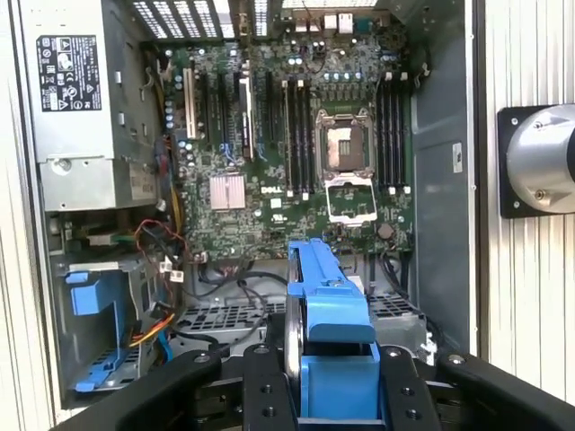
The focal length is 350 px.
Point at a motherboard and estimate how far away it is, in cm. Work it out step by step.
Pixel: (288, 126)
Edge pixels: (173, 145), (408, 133)
Span in pixels = √((408 - 173)² + (145 - 133)²) = 235 px
Physical span ≈ 30.8 cm
Distance from the camera = focal length × physical span / span in pixels = 350 × 30.8 / 235 = 45.9 cm
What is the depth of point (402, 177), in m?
0.471
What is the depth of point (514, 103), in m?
0.504
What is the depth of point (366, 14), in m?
0.434
